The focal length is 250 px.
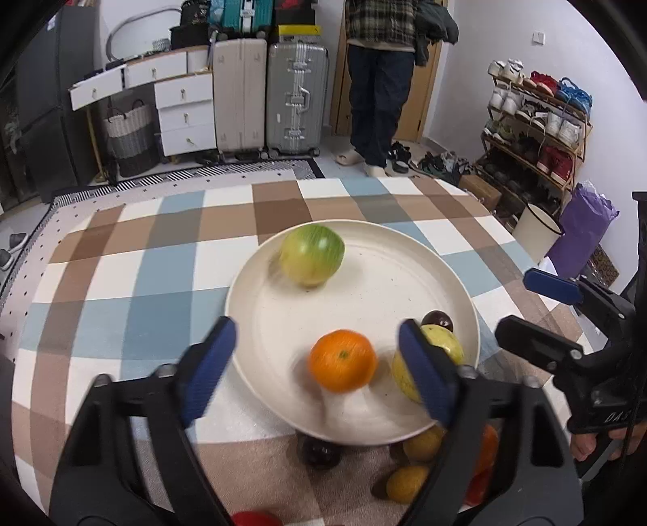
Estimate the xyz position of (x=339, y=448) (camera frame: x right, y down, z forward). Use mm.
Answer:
(15, 128, 127)

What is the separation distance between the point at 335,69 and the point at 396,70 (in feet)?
3.385

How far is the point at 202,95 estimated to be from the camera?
1.230m

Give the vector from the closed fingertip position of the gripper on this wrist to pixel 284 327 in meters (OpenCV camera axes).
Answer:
(-0.028, 0.029, 0.081)

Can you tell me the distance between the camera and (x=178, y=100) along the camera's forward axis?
1.206 meters

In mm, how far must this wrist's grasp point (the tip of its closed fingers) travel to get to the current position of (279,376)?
83

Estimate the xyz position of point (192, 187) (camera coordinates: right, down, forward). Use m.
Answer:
(-0.766, -0.411, 1.364)

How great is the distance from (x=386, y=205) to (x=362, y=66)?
119.7cm

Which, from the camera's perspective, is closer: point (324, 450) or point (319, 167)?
point (324, 450)

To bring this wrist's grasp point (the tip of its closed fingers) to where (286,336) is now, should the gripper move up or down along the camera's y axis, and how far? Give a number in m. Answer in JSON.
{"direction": "down", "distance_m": 0.036}

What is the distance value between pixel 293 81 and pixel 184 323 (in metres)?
1.565

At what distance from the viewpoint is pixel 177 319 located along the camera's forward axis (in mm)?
207

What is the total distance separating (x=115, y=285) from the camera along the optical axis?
0.219 m

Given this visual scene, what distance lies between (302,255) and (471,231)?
0.312 meters

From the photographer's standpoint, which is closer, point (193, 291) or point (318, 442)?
point (318, 442)

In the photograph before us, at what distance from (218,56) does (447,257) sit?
1623 millimetres

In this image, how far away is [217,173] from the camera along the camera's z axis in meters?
1.506

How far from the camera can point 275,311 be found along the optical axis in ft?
0.726

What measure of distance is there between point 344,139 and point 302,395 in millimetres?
2346

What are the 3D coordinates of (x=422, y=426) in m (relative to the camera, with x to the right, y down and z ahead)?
(0.075, 0.121, 0.132)

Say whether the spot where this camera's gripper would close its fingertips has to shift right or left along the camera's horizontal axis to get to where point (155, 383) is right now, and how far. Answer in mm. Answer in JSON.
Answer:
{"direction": "left", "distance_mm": 52}

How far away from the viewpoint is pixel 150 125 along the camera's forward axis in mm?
1330

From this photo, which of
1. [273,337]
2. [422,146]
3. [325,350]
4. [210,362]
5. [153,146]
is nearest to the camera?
[210,362]

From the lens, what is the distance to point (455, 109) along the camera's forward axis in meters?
1.881

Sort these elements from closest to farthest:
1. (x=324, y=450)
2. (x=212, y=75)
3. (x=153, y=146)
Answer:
1. (x=324, y=450)
2. (x=212, y=75)
3. (x=153, y=146)

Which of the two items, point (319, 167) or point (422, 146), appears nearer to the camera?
point (319, 167)

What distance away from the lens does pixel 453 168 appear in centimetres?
176.0
